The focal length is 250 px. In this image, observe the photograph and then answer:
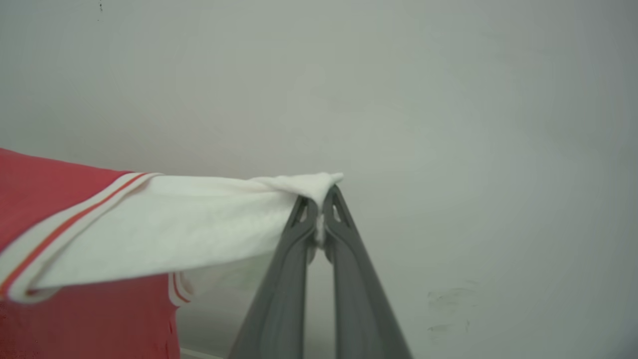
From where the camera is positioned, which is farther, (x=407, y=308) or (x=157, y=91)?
(x=407, y=308)

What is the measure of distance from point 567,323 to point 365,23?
71.7cm

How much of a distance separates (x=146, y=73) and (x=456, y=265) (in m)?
0.593

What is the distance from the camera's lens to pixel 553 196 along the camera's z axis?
36.8cm

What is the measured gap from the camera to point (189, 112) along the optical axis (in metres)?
0.358

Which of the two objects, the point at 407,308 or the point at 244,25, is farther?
the point at 407,308

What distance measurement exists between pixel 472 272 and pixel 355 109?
372 mm

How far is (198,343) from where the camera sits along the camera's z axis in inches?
20.45

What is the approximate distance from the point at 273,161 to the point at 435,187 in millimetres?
255

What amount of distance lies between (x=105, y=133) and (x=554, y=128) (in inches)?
26.74

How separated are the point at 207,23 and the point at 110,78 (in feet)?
0.573

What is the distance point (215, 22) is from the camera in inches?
12.21

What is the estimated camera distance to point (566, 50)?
279 millimetres

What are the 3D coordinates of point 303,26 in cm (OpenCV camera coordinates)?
(-1.9, -18.9, 30.5)

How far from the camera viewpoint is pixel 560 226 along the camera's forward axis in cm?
38.9

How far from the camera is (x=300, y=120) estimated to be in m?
0.351

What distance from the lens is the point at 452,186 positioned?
1.227 feet

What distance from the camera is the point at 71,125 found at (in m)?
0.379

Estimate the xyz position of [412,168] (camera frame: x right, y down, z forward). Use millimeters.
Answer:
(142, -11, 367)

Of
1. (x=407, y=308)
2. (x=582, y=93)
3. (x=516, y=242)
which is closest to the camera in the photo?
(x=582, y=93)

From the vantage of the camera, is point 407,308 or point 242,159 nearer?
point 242,159

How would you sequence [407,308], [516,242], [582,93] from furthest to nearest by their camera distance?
[407,308], [516,242], [582,93]

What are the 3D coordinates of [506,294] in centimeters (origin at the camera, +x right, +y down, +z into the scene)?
(36.6, 23.1, 45.8)
